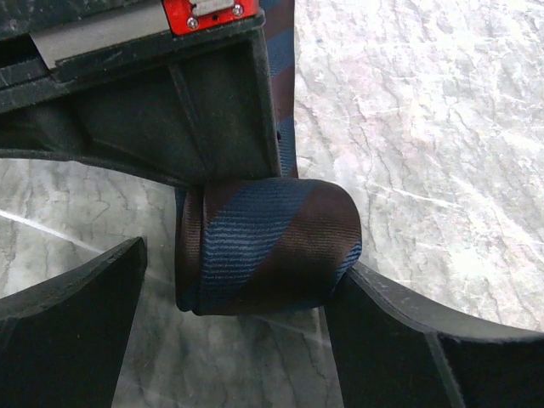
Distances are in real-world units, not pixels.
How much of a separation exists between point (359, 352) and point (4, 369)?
7.9cm

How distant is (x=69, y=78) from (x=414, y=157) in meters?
0.155

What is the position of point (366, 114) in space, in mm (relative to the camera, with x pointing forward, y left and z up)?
(189, -47, 45)

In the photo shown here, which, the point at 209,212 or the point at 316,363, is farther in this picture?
the point at 316,363

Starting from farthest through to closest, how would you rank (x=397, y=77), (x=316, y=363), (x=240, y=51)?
(x=397, y=77), (x=316, y=363), (x=240, y=51)

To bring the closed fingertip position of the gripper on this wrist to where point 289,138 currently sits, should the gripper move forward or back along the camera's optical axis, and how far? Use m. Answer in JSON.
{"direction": "forward", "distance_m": 0.023}

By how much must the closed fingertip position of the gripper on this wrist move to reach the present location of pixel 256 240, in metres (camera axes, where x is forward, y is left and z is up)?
(-0.039, -0.012, 0.007)

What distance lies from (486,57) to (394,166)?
94mm

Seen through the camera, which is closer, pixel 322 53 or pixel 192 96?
pixel 192 96

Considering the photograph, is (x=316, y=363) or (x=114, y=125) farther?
(x=316, y=363)

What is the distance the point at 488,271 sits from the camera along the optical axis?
16.7cm

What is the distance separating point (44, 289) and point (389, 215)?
13.9 cm

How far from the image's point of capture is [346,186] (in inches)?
6.82

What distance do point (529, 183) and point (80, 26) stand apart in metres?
0.200

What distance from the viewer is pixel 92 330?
0.095 m

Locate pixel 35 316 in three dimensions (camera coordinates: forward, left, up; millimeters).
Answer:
(69, 47, -23)

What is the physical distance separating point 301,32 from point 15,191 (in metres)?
0.165

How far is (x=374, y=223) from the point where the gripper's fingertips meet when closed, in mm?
67

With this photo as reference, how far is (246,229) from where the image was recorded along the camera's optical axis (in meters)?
0.109

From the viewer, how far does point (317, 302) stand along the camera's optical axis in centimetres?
12.1

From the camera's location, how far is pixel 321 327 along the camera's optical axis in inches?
5.88

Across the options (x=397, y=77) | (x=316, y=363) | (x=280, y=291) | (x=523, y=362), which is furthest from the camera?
(x=397, y=77)

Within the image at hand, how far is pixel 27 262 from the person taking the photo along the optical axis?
0.144 metres

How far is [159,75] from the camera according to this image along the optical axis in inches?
3.72

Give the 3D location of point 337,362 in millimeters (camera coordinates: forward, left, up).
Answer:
(118, -21, -50)

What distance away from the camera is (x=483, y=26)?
0.723 feet

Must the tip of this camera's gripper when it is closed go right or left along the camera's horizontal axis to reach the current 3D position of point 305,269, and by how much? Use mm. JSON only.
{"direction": "right", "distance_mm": 27}
